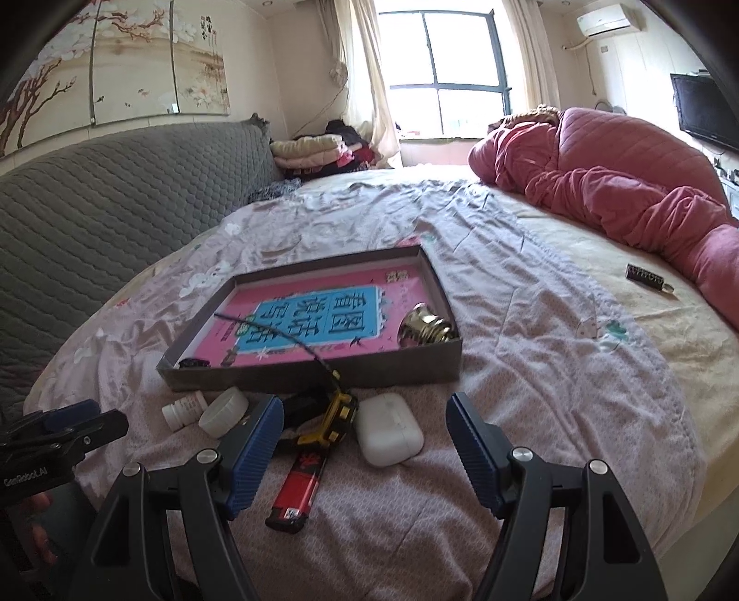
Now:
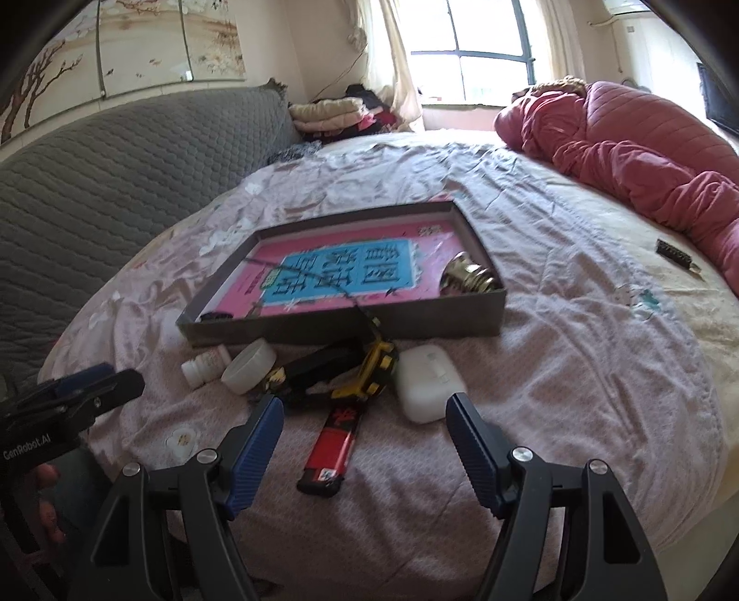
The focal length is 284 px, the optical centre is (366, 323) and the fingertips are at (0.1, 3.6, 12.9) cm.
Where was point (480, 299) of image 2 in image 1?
[437, 348]
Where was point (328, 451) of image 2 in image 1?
[294, 492]
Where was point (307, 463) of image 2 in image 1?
[275, 503]
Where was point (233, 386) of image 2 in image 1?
[210, 430]
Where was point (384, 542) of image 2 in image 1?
[346, 573]
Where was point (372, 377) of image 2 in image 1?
[332, 426]
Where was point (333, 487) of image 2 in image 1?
[297, 524]
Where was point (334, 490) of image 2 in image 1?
[298, 527]
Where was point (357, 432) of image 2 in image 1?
[320, 475]
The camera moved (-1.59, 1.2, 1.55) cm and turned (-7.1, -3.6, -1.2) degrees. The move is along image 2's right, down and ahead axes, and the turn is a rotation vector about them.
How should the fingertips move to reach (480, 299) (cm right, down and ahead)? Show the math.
Same point in image 1: (437, 348)
Lens distortion: too large to triangulate
Depth ≈ 19.1 cm
Right of the camera ≈ 8.1 cm
Down from the camera ≈ -1.7 cm
From the fingertips = (right, down, depth) - fingertips = (8.1, -1.7, 19.1) - (0.1, 3.6, 12.9) = (8.0, -5.3, 6.2) cm
If I closed now, would that point be between the fingertips? no
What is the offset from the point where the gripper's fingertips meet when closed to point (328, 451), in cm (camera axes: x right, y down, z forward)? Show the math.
Same point in image 1: (294, 492)
Lens distortion: too large to triangulate
Depth ≈ 15.1 cm
Right of the camera ≈ -2.2 cm
Down from the camera ≈ 7.4 cm
From the fingertips = (right, down, depth) - fingertips = (-2.2, 7.4, 15.1) - (0.1, 3.6, 12.9) = (-2.3, 3.8, 2.2) cm
If I closed now, would that point be between the fingertips? no
